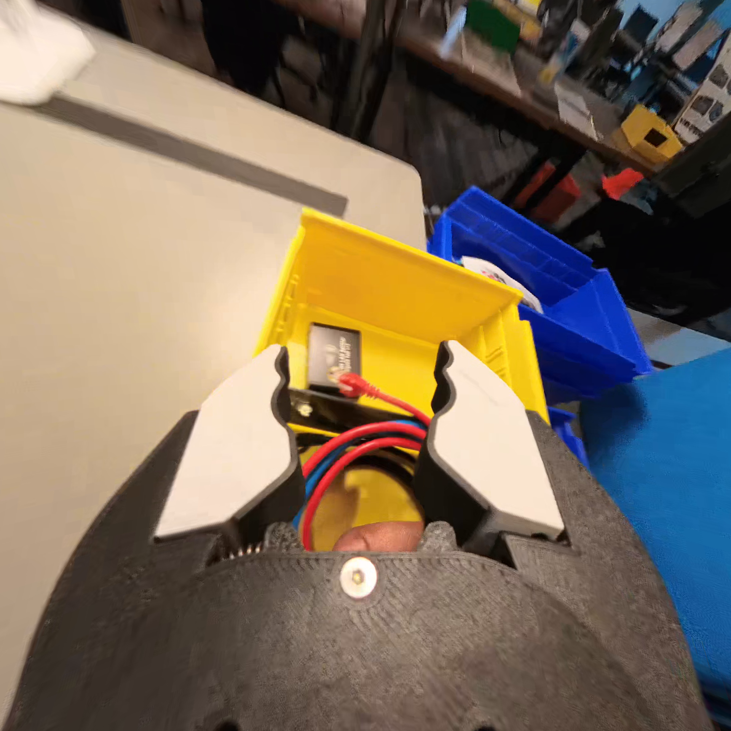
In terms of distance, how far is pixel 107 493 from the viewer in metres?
0.207

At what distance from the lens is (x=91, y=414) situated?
0.733 ft

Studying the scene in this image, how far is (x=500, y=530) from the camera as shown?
0.061 metres

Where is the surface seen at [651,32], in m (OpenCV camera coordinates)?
(4.026, -4.686, 4.321)

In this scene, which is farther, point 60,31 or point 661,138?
point 661,138

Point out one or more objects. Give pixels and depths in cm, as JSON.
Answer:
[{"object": "black switch", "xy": [334, 352], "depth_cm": 29.0}, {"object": "yellow bin", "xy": [395, 276], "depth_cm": 28.8}, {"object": "blue mat", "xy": [672, 474], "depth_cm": 39.2}, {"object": "blue bin", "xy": [554, 276], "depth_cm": 53.2}, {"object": "red ethernet plug", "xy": [350, 383], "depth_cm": 21.6}]

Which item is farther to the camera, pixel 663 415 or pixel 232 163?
pixel 663 415

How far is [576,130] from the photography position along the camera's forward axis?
1.399m

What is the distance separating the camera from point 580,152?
1676 millimetres

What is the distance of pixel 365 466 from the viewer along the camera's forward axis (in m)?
0.273

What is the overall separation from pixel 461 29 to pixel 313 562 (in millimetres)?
2144

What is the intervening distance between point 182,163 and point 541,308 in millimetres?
583

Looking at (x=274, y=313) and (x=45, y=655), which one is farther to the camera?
(x=274, y=313)

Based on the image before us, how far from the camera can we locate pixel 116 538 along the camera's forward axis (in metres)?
0.059

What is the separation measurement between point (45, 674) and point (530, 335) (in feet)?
0.994

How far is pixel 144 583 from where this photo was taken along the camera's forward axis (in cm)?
5.3

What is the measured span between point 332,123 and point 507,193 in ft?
3.867

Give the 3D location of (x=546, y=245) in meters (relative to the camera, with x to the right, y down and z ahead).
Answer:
(0.289, -0.192, 0.489)
